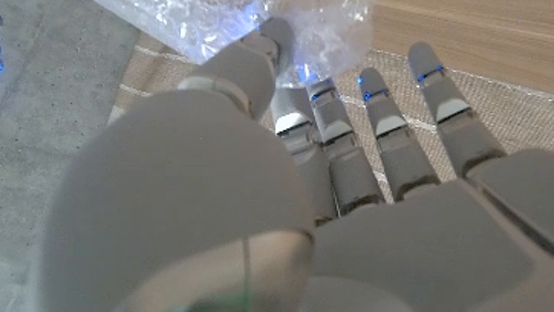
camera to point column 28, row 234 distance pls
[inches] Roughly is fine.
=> That's 41 inches.
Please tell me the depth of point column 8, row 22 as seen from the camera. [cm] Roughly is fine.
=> Point column 8, row 22 sits about 83 centimeters away.
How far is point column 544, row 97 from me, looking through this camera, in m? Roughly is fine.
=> Its depth is about 0.47 meters.
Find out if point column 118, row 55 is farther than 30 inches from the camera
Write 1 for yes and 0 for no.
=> 1
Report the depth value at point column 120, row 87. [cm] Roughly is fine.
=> 104 centimeters from the camera.
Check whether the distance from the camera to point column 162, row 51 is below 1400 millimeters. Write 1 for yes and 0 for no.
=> 1
